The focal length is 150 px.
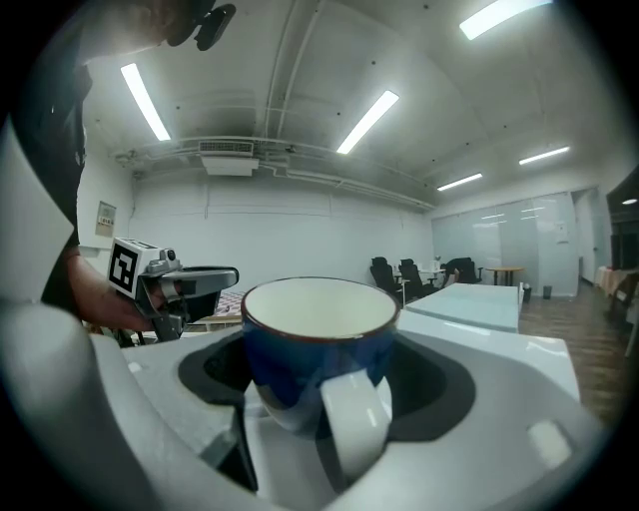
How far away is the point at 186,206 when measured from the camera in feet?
7.996

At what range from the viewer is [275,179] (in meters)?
3.110

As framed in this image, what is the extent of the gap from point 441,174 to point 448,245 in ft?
7.873

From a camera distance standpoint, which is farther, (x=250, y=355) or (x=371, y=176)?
(x=371, y=176)

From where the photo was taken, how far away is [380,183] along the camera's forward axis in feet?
13.300

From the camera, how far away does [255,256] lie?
2930 millimetres

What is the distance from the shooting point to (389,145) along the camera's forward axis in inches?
119.96

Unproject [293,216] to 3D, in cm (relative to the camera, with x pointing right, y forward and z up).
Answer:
(-59.1, 323.0, 84.3)

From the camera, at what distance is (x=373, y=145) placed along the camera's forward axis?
309.6 cm

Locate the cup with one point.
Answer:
[315, 310]

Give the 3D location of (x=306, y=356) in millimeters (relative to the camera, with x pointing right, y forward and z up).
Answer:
(-8, 72, -55)

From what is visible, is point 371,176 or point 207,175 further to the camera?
point 371,176

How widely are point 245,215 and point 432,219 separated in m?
6.017

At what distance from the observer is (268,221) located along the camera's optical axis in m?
3.041

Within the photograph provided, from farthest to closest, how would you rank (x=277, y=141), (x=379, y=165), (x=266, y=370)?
(x=379, y=165), (x=277, y=141), (x=266, y=370)

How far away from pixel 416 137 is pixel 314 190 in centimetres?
279.8

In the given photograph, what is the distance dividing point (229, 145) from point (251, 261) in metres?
2.174

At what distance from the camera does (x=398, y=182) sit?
4.345 meters
